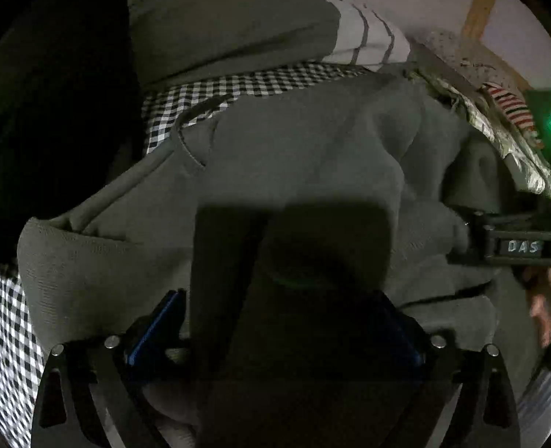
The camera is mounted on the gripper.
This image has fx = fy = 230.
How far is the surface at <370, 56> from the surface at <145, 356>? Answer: 45.9 centimetres
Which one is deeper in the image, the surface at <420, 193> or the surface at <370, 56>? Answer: the surface at <370, 56>
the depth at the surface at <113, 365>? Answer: 5.1 centimetres
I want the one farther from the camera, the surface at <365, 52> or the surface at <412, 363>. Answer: the surface at <365, 52>
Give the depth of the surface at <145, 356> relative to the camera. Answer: 6.3 centimetres
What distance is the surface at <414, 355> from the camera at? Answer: 5.8 centimetres
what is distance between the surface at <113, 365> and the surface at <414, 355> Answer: 10.3 centimetres
